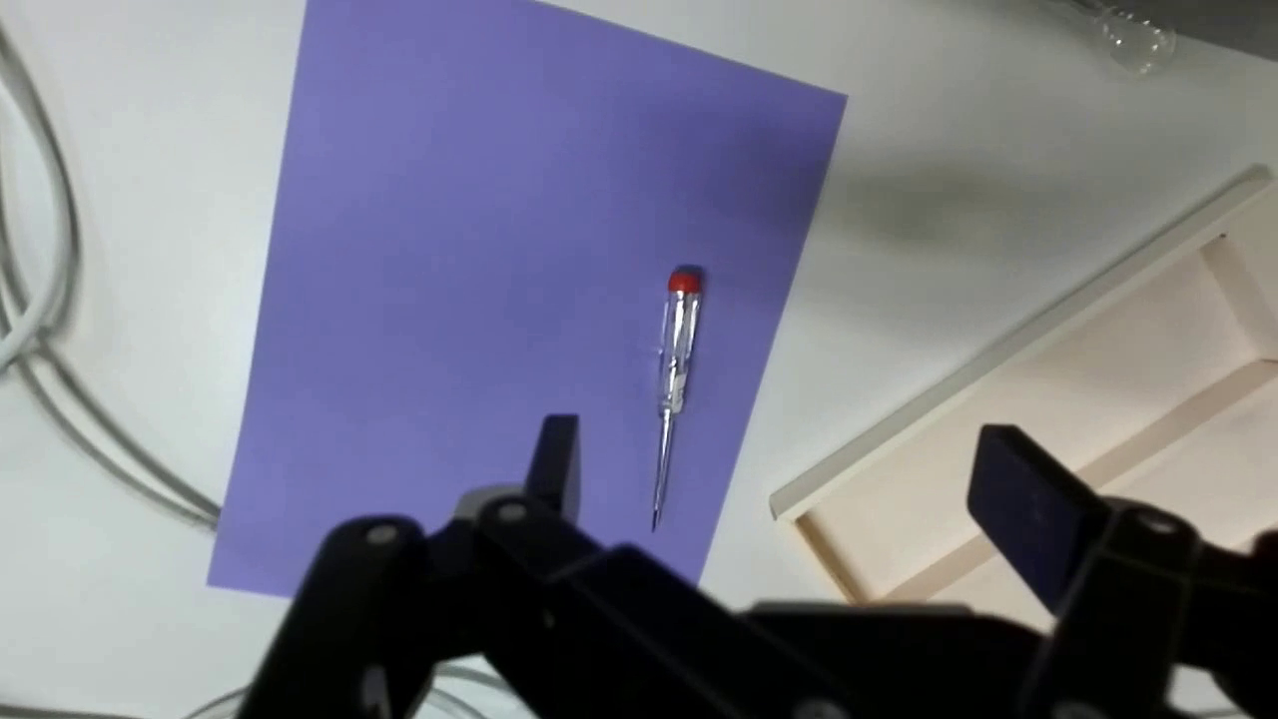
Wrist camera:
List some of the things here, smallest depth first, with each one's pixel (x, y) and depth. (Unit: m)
clear glass bulb: [1140, 46], 0.349 m
white cable: [43, 304], 0.362 m
purple paper sheet: [485, 210], 0.365 m
screwdriver with red cap: [680, 322], 0.372 m
white wooden tray: [1155, 379], 0.387 m
white cable: [187, 502], 0.397 m

